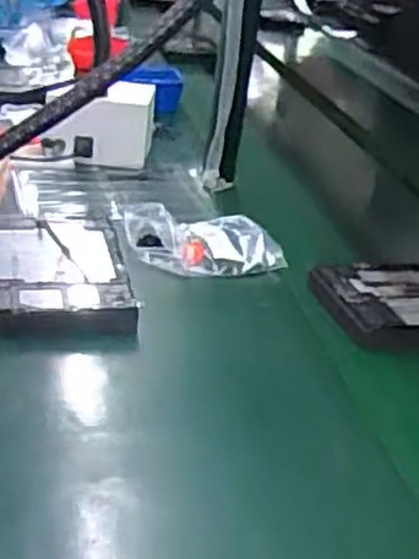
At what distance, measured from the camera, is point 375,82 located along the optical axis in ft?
6.447

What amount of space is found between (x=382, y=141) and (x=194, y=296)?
0.948 m

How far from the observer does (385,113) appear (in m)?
1.794

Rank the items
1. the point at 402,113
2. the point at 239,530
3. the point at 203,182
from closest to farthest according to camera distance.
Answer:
1. the point at 239,530
2. the point at 203,182
3. the point at 402,113

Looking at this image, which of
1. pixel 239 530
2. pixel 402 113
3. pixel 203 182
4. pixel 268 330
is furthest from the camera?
pixel 402 113

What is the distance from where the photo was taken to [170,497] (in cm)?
59.4

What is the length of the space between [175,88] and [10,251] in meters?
0.761

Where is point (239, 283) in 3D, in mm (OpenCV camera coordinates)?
(32, 6, 905)

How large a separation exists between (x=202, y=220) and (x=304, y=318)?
0.272 metres

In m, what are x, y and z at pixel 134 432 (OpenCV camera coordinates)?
(-0.064, 0.130, 0.662)

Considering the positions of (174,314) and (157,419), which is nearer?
(157,419)

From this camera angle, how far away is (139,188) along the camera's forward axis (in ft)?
3.714

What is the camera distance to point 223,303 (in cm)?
82.3

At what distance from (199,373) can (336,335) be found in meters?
0.148

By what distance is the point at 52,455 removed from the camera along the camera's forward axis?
23.97 inches

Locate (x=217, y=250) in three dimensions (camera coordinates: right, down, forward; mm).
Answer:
(8, -33, 948)

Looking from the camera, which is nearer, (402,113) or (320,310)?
(320,310)

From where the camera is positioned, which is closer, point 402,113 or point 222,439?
point 222,439

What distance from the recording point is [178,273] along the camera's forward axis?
90.3cm

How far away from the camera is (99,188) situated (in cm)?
112.2

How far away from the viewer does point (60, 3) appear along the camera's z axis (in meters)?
2.469

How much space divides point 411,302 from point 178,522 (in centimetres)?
42.5

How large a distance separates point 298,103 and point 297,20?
1.119 meters
